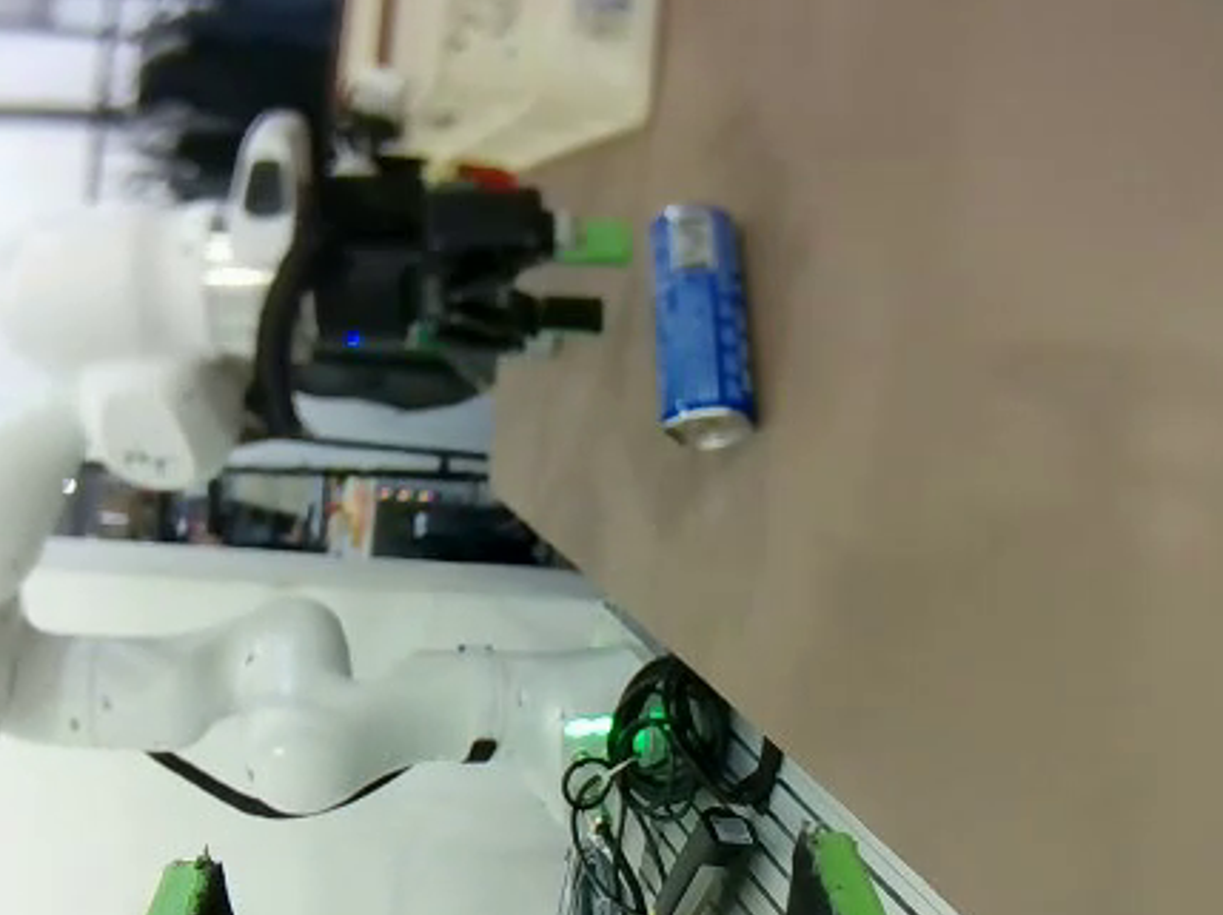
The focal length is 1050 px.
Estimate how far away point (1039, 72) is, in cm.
33.7
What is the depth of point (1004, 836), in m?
0.350
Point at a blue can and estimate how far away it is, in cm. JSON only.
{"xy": [702, 326], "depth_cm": 55.7}
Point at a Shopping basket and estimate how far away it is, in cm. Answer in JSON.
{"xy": [545, 12], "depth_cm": 68.6}
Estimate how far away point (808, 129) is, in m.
0.512
